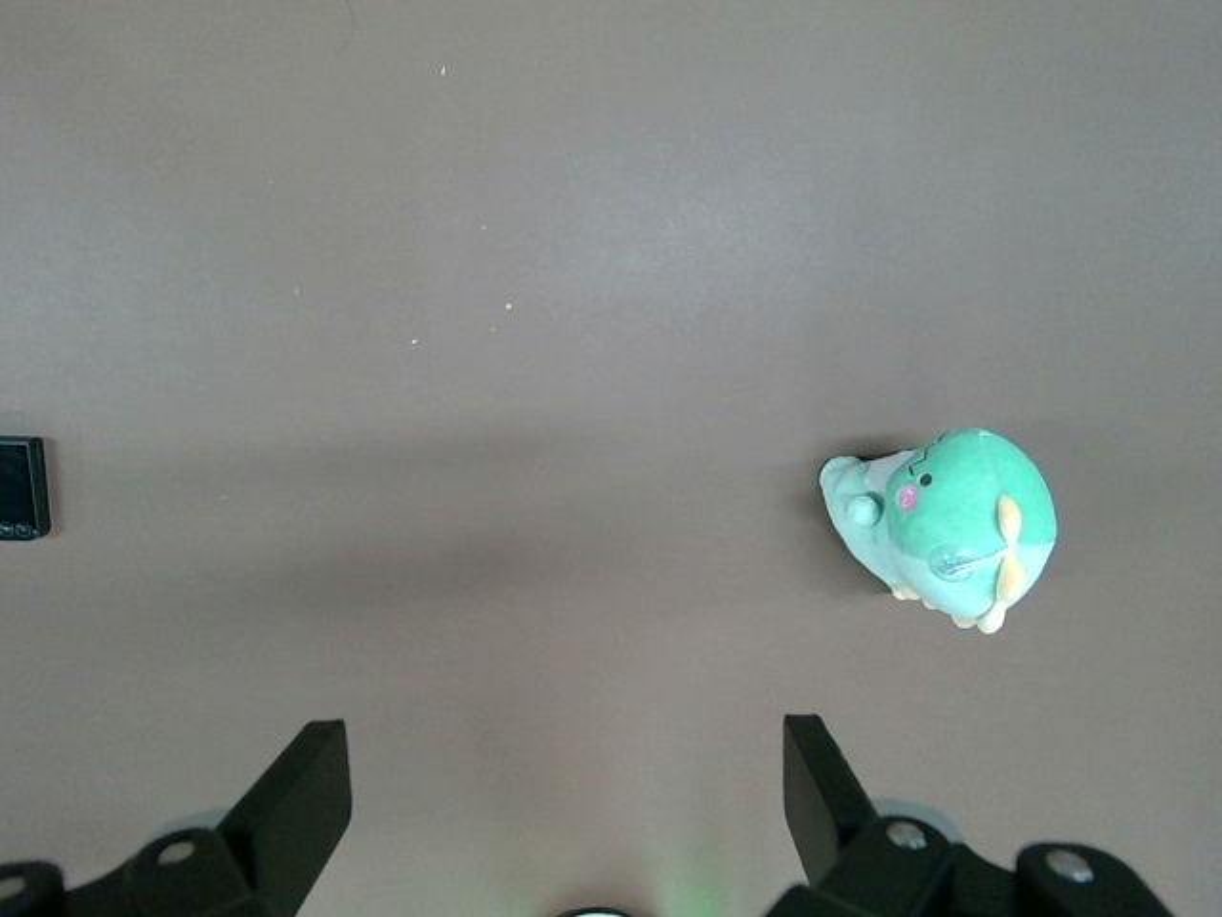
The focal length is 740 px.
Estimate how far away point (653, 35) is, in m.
0.556
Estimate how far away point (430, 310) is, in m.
0.586
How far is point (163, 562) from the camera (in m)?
0.616
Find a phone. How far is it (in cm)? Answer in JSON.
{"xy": [21, 490], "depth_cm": 58.6}
